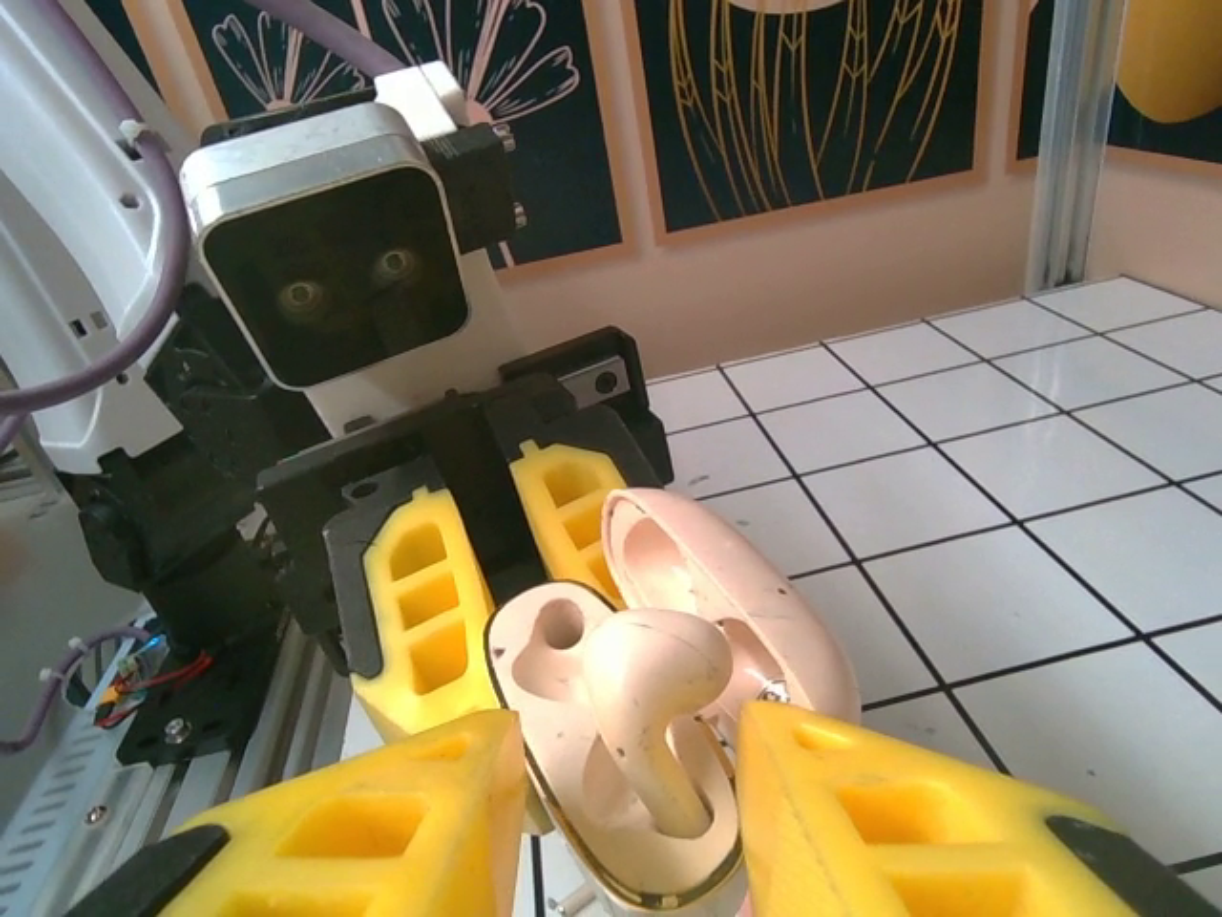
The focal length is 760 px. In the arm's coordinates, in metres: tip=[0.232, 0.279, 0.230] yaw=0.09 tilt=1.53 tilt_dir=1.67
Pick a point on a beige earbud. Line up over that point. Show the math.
Beige earbud: at (655, 667)
Where the gripper would land: (627, 744)
Gap right in the image ≈ 0.005 m
Gap up in the image ≈ 0.001 m
Image right, in the arm's axes = (cos(yaw), sin(yaw)) = (cos(0.09), sin(0.09)) = (0.996, 0.090)
Image up, in the arm's axes = (-sin(yaw), cos(yaw)) = (-0.090, 0.996)
Move = gap right × image right + gap up × image up = 0.005 × (0.996, 0.090) + 0.001 × (-0.090, 0.996) = (0.005, 0.001) m
New position = tip + move = (0.232, 0.279) + (0.005, 0.001) = (0.237, 0.280) m
Distance to move = √(0.005² + 0.001²) = 0.005 m
Already lined up (within 0.02 m)? 0.005 < 0.02, so yes
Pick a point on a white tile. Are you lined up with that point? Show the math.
White tile: at (1110, 730)
Where the gripper would land: (627, 744)
Gap right in the image ≈ 0.184 m
Gap up in the image ≈ 0.162 m
Image right, in the arm's axes = (cos(yaw), sin(yaw)) = (cos(0.09), sin(0.09)) = (0.996, 0.090)
Image up, in the arm's axes = (-sin(yaw), cos(yaw)) = (-0.090, 0.996)
Move = gap right × image right + gap up × image up = 0.184 × (0.996, 0.090) + 0.162 × (-0.090, 0.996) = (0.169, 0.178) m
New position = tip + move = (0.232, 0.279) + (0.169, 0.178) = (0.401, 0.457) m
Distance to move = √(0.169² + 0.178²) = 0.245 m
Lined up (within 0.02 m)? 0.245 ≥ 0.02, so no
